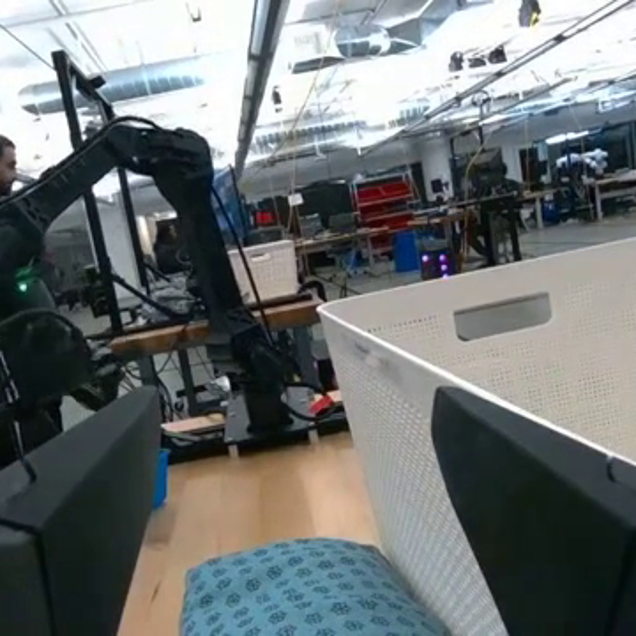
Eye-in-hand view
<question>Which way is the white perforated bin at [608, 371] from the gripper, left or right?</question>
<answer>Right, as far as I can tell.</answer>
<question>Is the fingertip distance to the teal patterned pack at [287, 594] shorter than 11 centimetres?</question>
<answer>No.</answer>
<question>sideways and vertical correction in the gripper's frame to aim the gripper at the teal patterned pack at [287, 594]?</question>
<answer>The in-plane displacement from the gripper axis to the teal patterned pack at [287, 594] amounts to 0.009 metres to the right and 0.199 metres down.</answer>
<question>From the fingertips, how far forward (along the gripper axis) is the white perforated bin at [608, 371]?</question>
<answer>0.309 metres ahead.</answer>
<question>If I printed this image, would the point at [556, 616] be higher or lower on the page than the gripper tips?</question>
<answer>The point at [556, 616] is lower in the image.</answer>
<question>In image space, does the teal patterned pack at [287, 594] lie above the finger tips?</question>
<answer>No.</answer>
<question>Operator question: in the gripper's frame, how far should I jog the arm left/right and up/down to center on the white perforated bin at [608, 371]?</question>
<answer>Go 0.269 metres to the right and 0.143 metres down.</answer>
